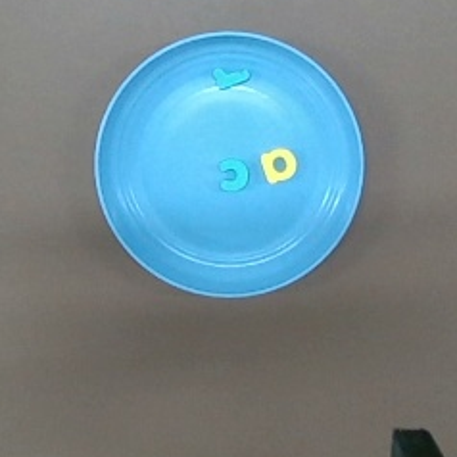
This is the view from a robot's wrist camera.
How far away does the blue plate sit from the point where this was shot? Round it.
56 cm
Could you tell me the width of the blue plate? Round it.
20 cm
